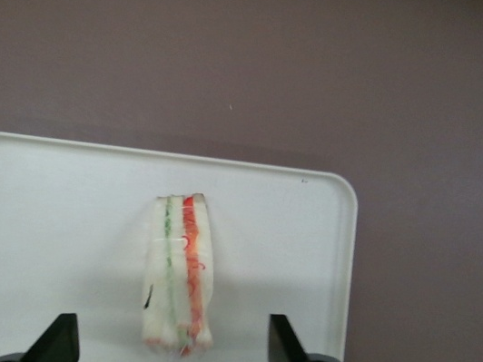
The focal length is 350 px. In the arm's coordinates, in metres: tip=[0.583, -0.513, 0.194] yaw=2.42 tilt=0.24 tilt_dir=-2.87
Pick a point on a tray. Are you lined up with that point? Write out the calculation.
Tray: pixel (27, 222)
Going straight down, the gripper lands at: (165, 275)
Gap right in the picture: about -0.125 m
Gap up in the picture: about 0.047 m
Picture right, in the arm's axes = (cos(yaw), sin(yaw)) = (cos(2.42), sin(2.42)) = (-0.751, 0.661)
Picture up, in the arm's axes = (-sin(yaw), cos(yaw)) = (-0.661, -0.751)
Move = gap right * picture right + gap up * picture up = -0.125 * (-0.751, 0.661) + 0.047 * (-0.661, -0.751) = (0.063, -0.118) m
New position = tip + move = (0.583, -0.513) + (0.063, -0.118) = (0.646, -0.631) m
Length of the move = sqrt(0.063^2 + (-0.118)^2) = 0.134 m
Lined up (within 0.02 m)? 0.134 >= 0.02, so no
